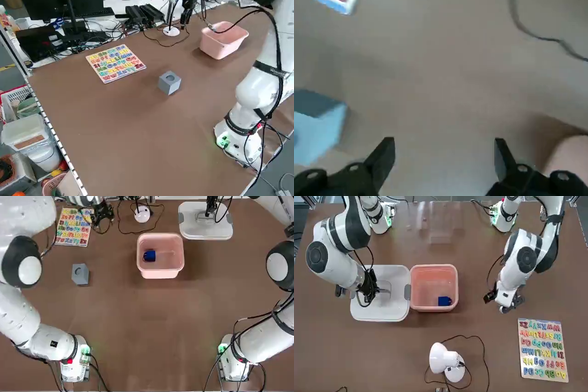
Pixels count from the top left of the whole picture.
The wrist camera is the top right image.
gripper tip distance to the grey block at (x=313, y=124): 27.0 cm
